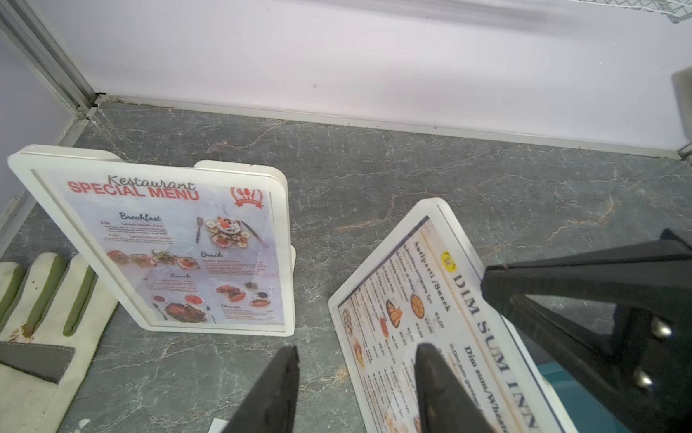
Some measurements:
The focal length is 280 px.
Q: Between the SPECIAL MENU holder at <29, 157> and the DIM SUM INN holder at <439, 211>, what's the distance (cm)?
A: 25.6 cm.
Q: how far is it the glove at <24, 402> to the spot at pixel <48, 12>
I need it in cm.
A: 47.3 cm.
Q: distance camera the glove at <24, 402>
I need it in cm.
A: 28.3 cm.
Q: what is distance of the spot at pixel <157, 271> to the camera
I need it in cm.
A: 24.9 cm.
